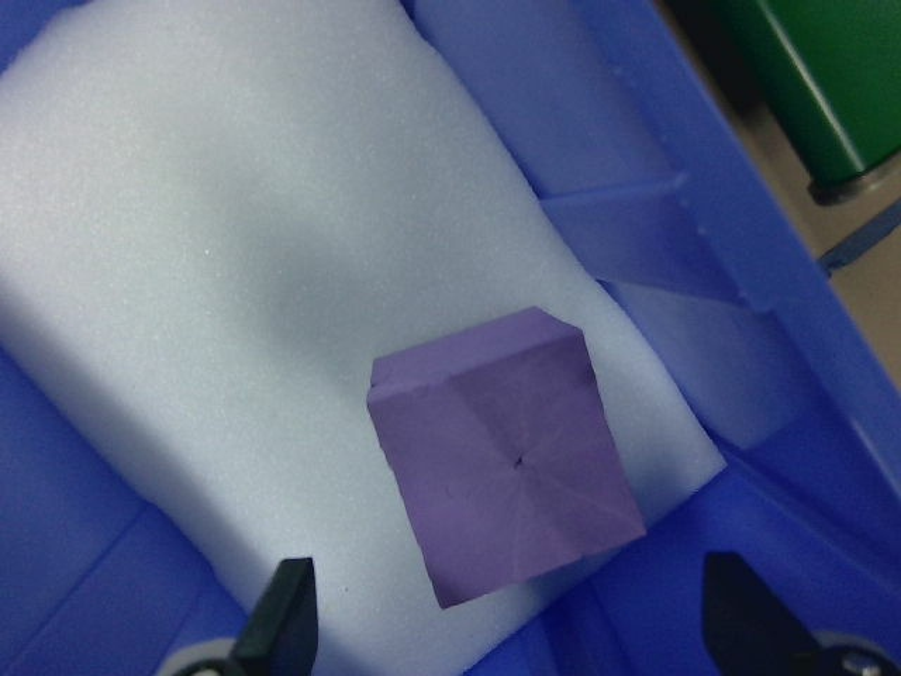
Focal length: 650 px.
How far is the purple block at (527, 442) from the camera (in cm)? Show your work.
Physical size ≈ 5.7 cm
Opposite edges: (400, 488), (604, 415)
Size in the image = √((604 − 400)² + (488 − 415)²) = 217 px
Distance from the camera = focal length × physical size ÷ size in the image = 650 × 5.7 ÷ 217 = 17.1 cm
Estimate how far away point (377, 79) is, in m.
0.21
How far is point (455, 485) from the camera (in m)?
0.17
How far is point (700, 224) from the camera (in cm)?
12.0
